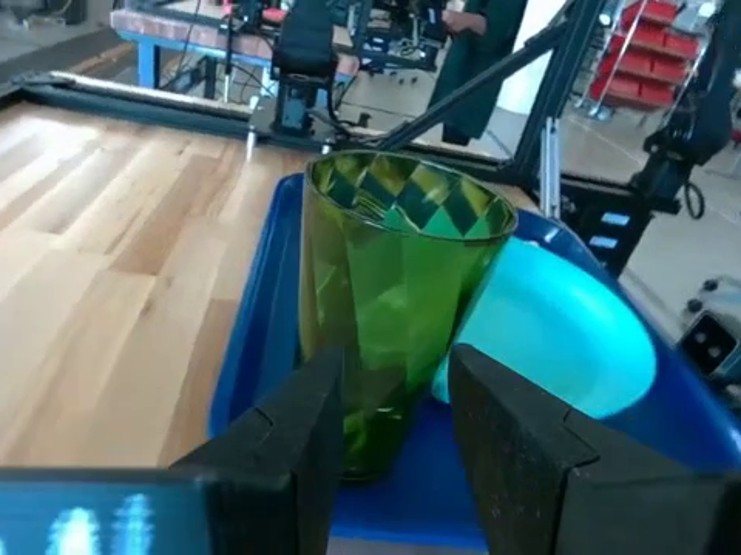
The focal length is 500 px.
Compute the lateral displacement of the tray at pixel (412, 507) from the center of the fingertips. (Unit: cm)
1.9cm to the right, roughly.

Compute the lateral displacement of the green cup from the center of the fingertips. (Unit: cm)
0.4cm to the left, roughly.

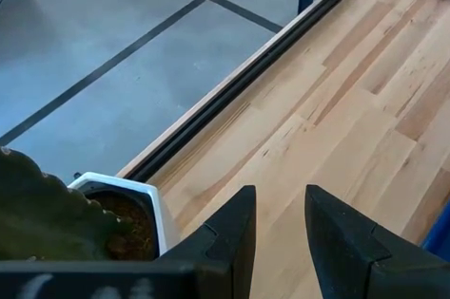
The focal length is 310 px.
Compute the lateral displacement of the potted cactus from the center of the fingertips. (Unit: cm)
14.3cm to the left, roughly.

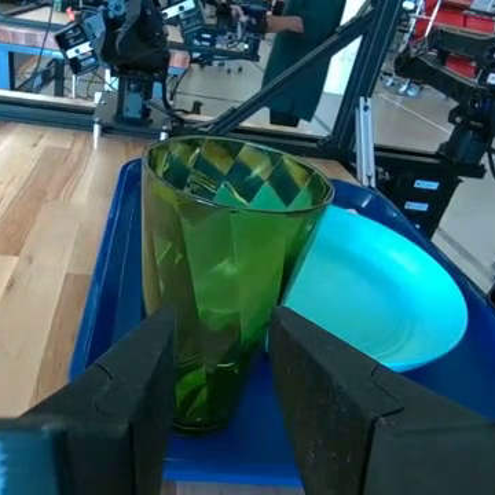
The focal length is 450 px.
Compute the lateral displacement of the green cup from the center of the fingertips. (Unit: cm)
2.1cm to the right, roughly.

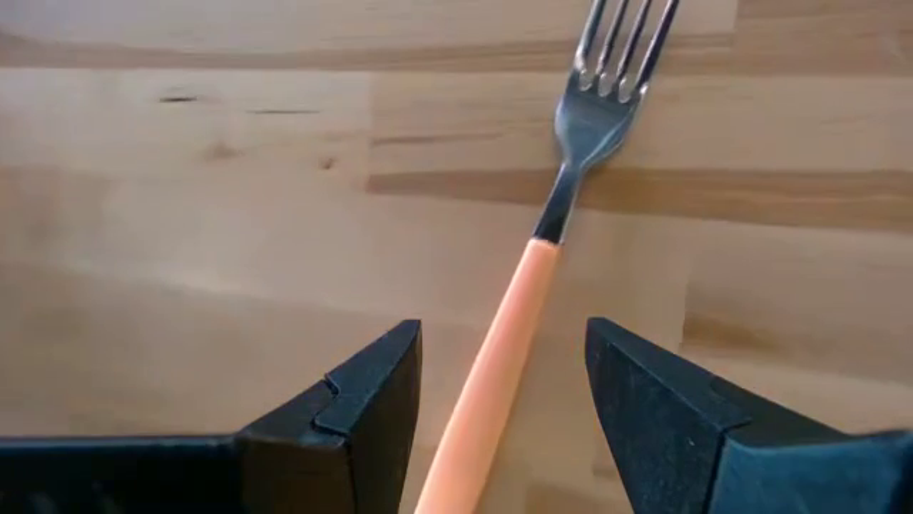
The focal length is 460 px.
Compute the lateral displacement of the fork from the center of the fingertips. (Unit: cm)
3.4cm to the right, roughly.

